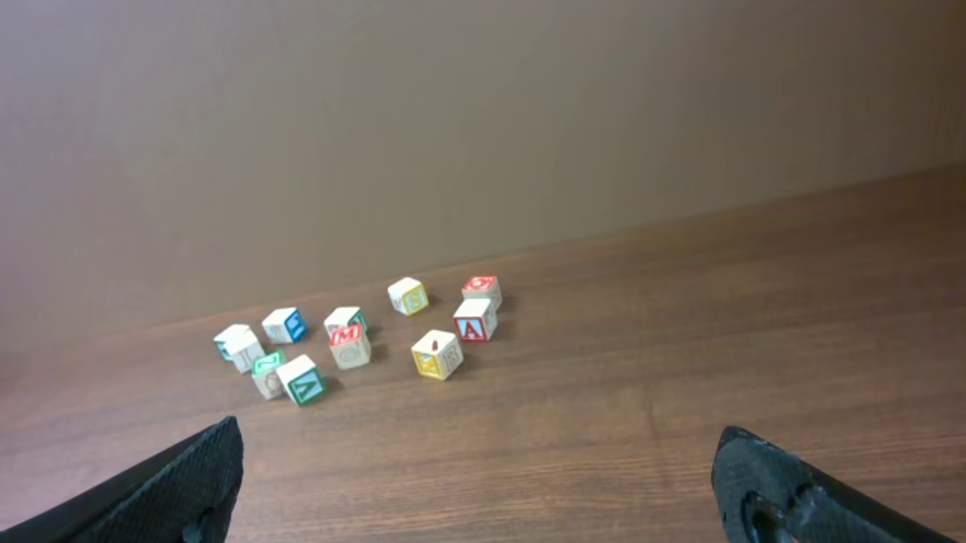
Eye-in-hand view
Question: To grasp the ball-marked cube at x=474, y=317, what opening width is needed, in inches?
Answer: Best guess: 1.5 inches.

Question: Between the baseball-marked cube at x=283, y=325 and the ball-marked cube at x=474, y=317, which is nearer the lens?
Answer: The ball-marked cube.

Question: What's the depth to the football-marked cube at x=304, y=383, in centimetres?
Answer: Its depth is about 44.2 centimetres.

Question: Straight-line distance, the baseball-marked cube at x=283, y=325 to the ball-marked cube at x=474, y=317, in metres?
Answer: It comes to 0.234 metres.

